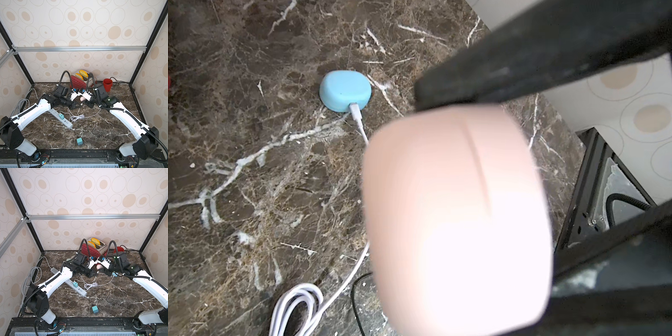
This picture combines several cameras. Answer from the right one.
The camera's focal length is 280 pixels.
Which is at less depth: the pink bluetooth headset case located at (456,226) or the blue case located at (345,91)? Checking the pink bluetooth headset case located at (456,226) against the blue case located at (345,91), the one with less depth is the pink bluetooth headset case.
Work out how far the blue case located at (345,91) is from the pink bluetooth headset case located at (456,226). The direct distance between the blue case located at (345,91) and the pink bluetooth headset case located at (456,226) works out to 12.5 in.
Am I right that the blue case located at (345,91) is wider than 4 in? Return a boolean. false
